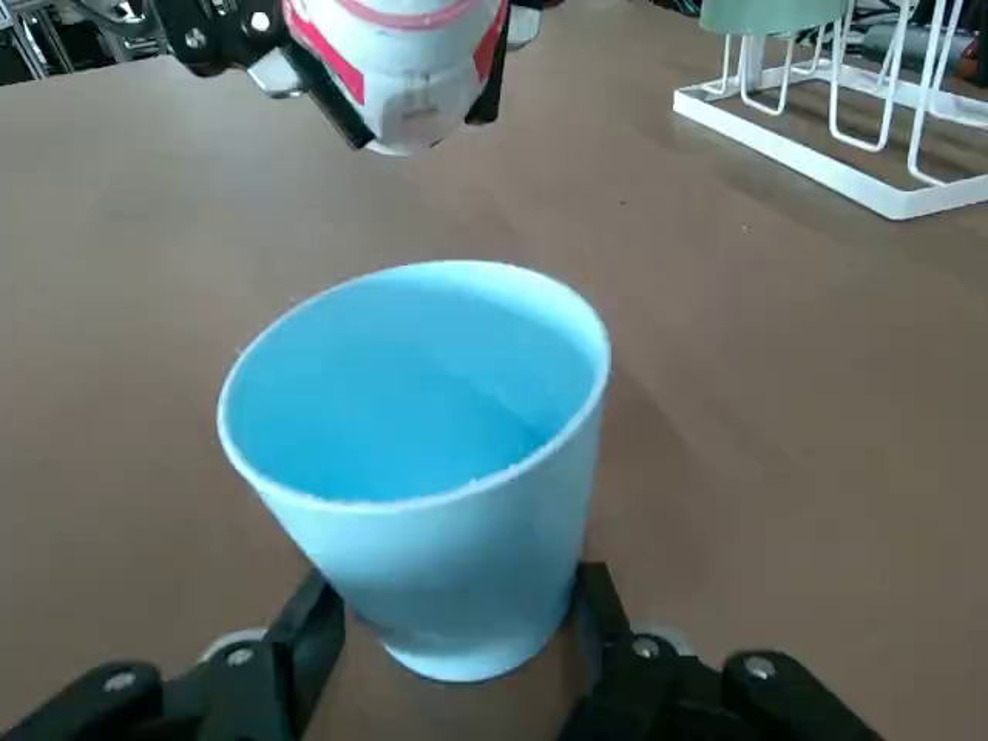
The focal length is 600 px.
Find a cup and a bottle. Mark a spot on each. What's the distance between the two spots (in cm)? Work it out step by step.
Cup: pixel (417, 465), depth ≈ 17.1 cm
Bottle: pixel (399, 60), depth ≈ 15.3 cm
Gap in the image plane ≈ 10.7 cm
Depth gap = 17.1 − 15.3 = 1.8 cm
Straight-line distance = √(gap in the image plane² + depth gap²) = √(10.7² + 1.8²) = 10.9 cm
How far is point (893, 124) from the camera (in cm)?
37.0
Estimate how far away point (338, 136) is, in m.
0.527
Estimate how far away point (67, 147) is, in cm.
60.9
